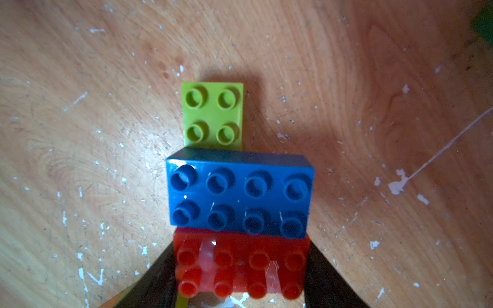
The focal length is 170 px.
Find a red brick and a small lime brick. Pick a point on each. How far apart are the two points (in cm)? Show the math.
Red brick: pixel (240, 266), depth ≈ 8.0 cm
Small lime brick: pixel (212, 114), depth ≈ 8.8 cm
Offset in the image plane ≈ 6.8 cm
Depth offset = 8.8 − 8.0 = 0.8 cm
Distance = √(offset in the image plane² + depth offset²) = √(6.8² + 0.8²) = 6.8 cm
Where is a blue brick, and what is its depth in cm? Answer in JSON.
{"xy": [240, 192], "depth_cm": 7.5}
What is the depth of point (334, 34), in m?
0.099
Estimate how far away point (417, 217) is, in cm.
12.1
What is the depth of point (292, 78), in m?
0.104
